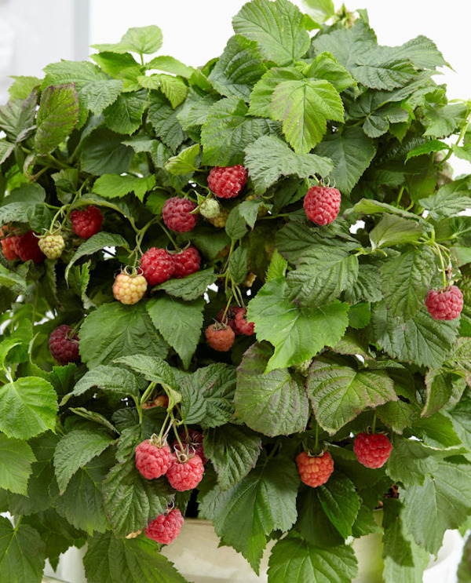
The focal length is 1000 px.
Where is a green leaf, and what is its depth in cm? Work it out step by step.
Pixel: (294, 325)
Endpoints: (247, 312), (341, 337)
Apparent size = √((341 - 247)² + (337 - 312)²) = 97 px
Real size ≈ 5.2 cm
Distance from the camera = focal length × real size / apparent size = 1000 × 5.2 / 97 = 53.6 cm
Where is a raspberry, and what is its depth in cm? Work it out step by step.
Pixel: (227, 180)
Endpoints: (208, 185), (246, 175)
Apparent size = √((246 - 208)² + (185 - 175)²) = 39 px
Real size ≈ 2.2 cm
Distance from the camera = focal length × real size / apparent size = 1000 × 2.2 / 39 = 56.4 cm
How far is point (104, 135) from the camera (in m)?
0.627
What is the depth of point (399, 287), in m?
0.528
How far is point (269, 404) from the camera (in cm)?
53.6
